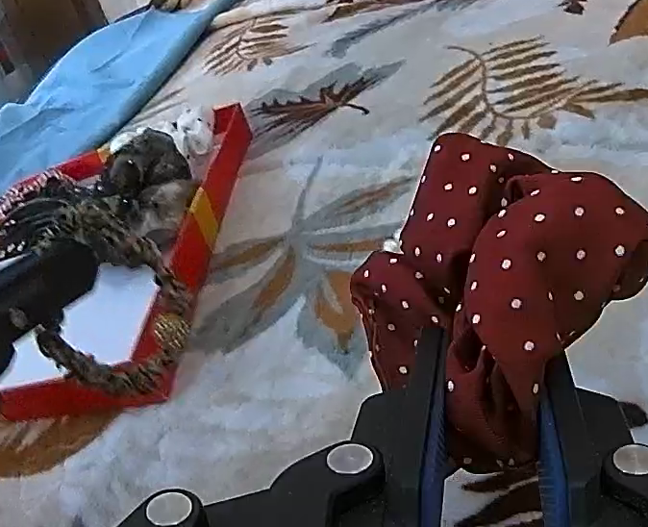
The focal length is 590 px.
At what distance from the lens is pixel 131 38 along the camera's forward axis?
31.80 inches

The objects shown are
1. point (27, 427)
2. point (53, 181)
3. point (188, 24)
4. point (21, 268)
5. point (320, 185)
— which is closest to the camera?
point (21, 268)

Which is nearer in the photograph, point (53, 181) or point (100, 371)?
point (100, 371)

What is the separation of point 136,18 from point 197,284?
660 millimetres

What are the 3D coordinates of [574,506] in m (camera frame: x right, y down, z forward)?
(0.032, 0.034, 0.071)

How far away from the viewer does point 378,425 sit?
0.309 feet

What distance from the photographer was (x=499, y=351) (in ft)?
0.326

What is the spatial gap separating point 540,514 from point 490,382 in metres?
0.101

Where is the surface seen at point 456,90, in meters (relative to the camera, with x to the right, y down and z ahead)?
(0.092, -0.122, 0.398)

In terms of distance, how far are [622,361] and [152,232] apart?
0.902 feet

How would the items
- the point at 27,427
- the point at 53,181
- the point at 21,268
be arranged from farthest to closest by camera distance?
the point at 53,181, the point at 27,427, the point at 21,268

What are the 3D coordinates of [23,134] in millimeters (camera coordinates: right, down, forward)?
(-397, -147, 679)

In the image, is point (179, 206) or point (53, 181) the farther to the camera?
point (53, 181)

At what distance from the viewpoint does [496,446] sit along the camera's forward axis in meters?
0.101

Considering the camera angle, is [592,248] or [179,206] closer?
[592,248]

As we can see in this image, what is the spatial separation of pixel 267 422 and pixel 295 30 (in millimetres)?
519

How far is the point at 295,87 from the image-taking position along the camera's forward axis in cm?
51.3

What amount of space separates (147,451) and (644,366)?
0.217 metres

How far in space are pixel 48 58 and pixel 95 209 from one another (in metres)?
1.288

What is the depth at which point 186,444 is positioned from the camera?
0.840ft

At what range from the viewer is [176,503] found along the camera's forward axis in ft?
0.251

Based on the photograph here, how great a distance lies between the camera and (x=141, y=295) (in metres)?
0.349

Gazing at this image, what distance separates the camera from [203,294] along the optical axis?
0.337 metres
